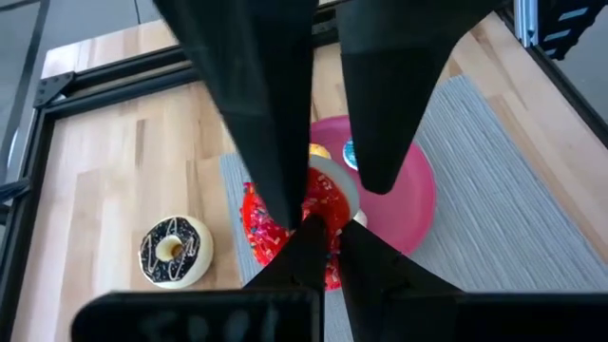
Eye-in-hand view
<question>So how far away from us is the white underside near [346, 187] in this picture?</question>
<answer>approx. 10.5 centimetres</answer>
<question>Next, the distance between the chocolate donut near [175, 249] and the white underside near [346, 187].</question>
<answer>approx. 30.7 centimetres</answer>
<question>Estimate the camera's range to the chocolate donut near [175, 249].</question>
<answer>approx. 35.1 centimetres</answer>
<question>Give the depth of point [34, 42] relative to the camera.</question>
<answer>approx. 200.4 centimetres</answer>
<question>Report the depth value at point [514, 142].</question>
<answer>approx. 37.1 centimetres</answer>
